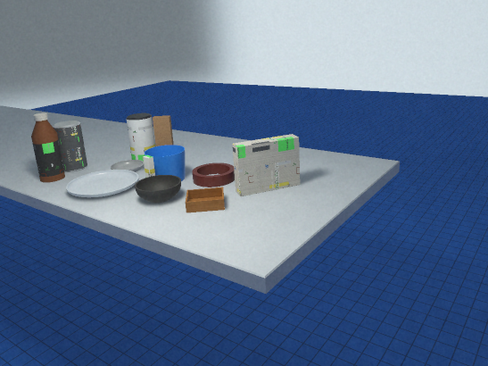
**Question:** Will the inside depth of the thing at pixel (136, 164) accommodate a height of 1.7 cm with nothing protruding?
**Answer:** No.

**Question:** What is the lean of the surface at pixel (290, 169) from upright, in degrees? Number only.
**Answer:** 0

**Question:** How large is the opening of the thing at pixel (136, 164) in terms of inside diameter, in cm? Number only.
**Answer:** 7.8

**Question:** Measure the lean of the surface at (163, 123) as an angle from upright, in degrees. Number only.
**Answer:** 0

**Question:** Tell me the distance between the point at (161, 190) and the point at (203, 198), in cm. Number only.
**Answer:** 9.0

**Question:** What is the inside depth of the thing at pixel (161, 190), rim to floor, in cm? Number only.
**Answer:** 2.9

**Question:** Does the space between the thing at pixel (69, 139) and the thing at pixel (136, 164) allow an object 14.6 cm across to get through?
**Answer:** No.

